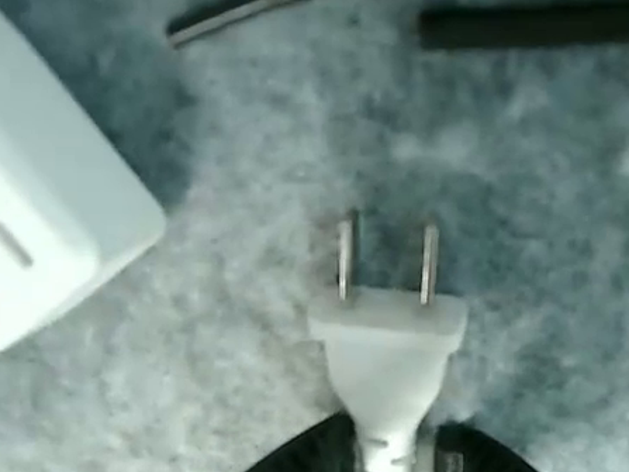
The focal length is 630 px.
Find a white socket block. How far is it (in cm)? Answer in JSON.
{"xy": [47, 213], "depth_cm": 8.3}
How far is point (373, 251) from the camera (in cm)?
9.9
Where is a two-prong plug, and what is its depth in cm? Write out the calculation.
Location: (390, 340)
Edge pixels: (311, 332), (442, 379)
Size in the image = √((442 − 311)² + (379 − 332)²) = 139 px
Real size ≈ 2.3 cm
Distance = focal length × real size ÷ size in the image = 630 × 2.3 ÷ 139 = 10.4 cm
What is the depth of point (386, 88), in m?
0.086
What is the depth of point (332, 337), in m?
0.102
